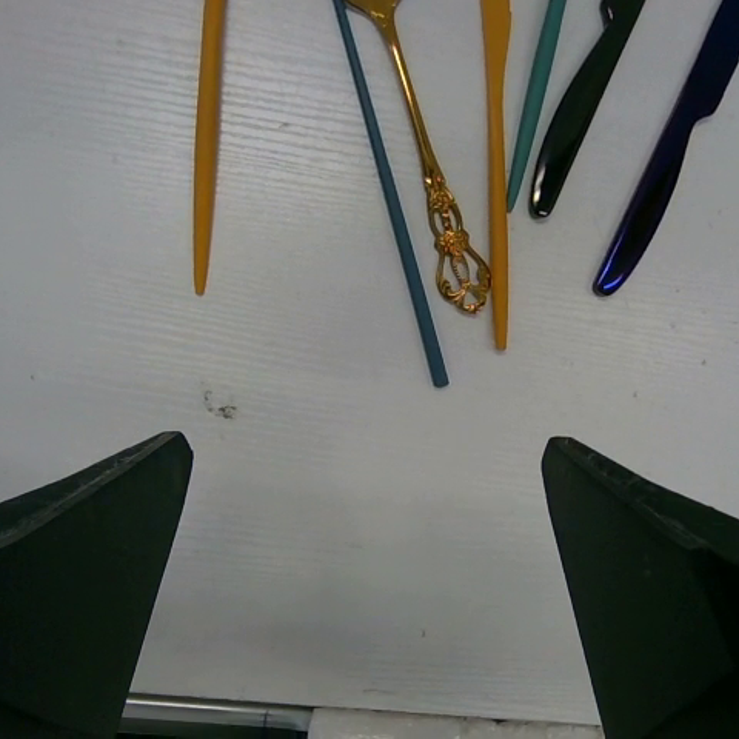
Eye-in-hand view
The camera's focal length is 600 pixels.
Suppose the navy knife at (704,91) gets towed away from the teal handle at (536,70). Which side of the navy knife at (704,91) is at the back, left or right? Left.
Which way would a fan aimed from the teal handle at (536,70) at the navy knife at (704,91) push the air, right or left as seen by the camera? Right.
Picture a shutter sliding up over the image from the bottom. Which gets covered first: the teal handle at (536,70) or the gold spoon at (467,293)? The gold spoon.
